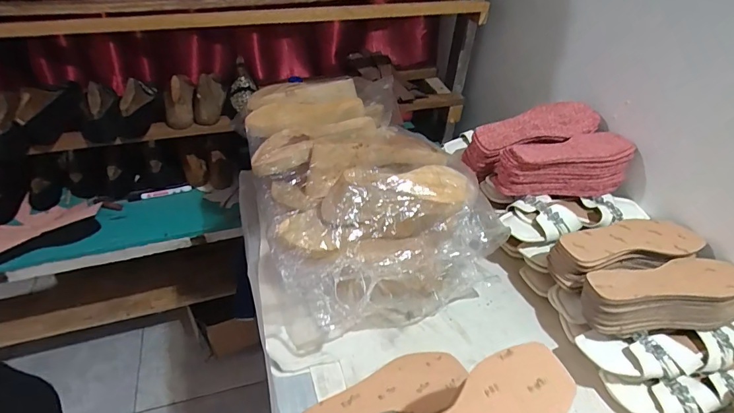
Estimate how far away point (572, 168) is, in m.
0.732
